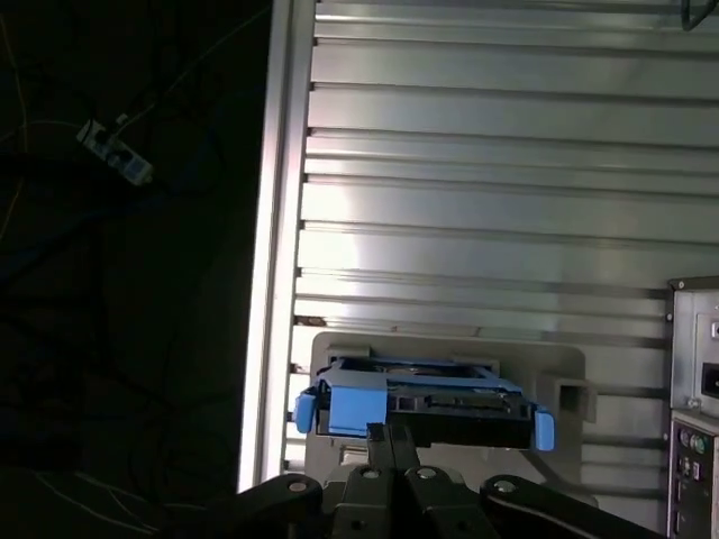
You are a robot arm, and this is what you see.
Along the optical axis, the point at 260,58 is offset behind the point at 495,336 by 0.877 m.
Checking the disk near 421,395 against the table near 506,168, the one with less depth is the disk.
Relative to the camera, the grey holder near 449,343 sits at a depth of 0.358 m.
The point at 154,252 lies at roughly 1.217 m from the camera.
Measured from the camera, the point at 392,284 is 0.366 m away.
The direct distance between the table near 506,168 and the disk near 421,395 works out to 0.233 m.
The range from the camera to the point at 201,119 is 1.233 m.
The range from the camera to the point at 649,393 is 0.352 m.
